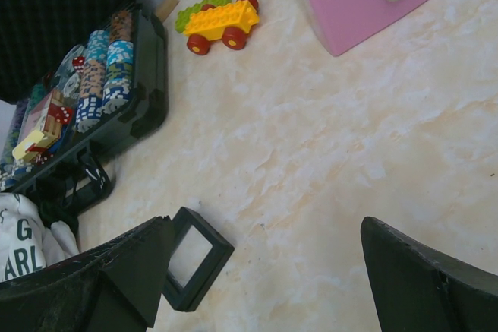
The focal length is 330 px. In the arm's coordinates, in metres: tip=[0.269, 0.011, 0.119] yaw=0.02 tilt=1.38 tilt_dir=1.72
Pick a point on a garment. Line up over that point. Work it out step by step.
Garment: pixel (25, 247)
Spot straight below the gripper: (351, 267)
Error right in the picture ≈ -0.353 m
Error up in the picture ≈ 0.048 m
Picture right, in the arm's axes = (cos(yaw), sin(yaw)) = (cos(0.02), sin(0.02)) = (1.000, 0.020)
Picture up, in the arm's axes = (-sin(yaw), cos(yaw)) = (-0.020, 1.000)
Move = error right × picture right + error up × picture up = -0.353 × (1.000, 0.020) + 0.048 × (-0.020, 1.000) = (-0.354, 0.041) m
Target = tip + move = (0.269, 0.011) + (-0.354, 0.041) = (-0.085, 0.052) m
Length of the move = √((-0.354)² + 0.041²) = 0.356 m
Already lined up (within 0.02 m)? 0.356 ≥ 0.02, so no
